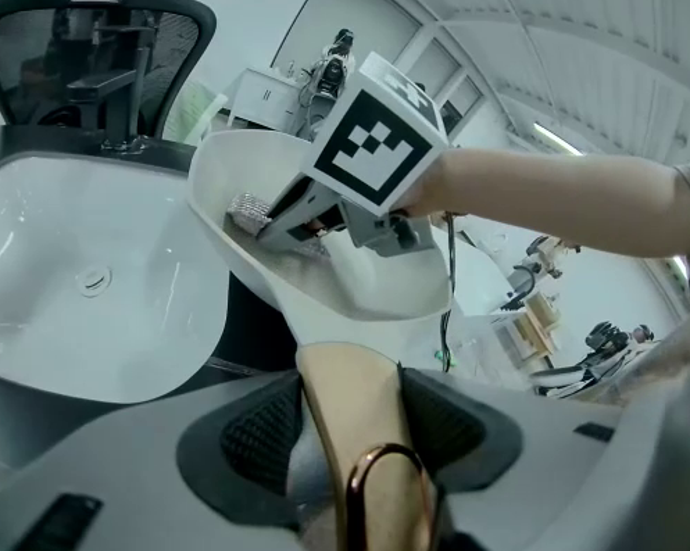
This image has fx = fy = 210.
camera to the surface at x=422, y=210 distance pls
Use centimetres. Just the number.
16.8
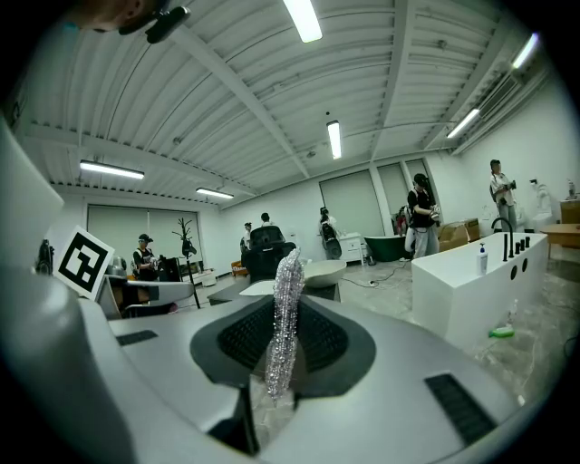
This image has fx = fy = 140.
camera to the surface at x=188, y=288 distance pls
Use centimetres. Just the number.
16.8
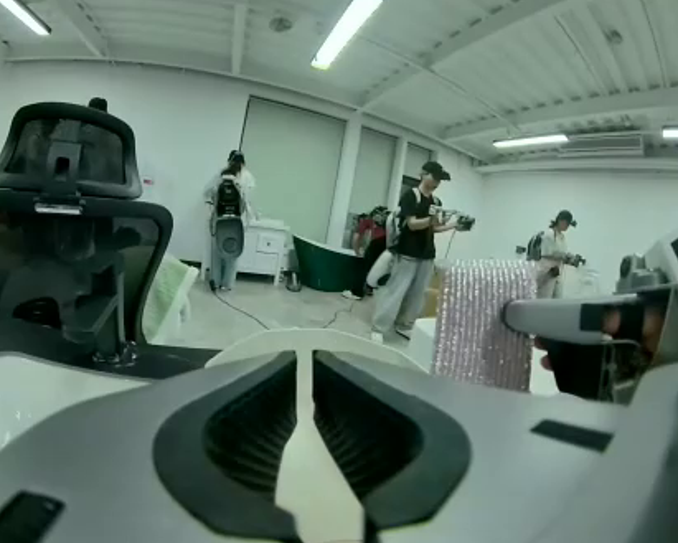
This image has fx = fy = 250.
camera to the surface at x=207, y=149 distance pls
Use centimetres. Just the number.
268.7
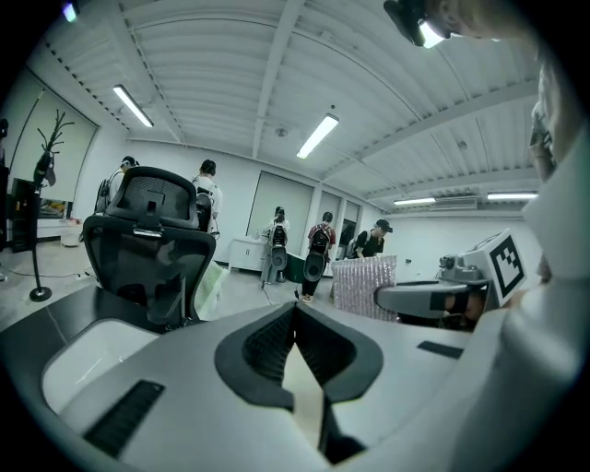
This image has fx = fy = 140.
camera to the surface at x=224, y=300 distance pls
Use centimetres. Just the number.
168.4
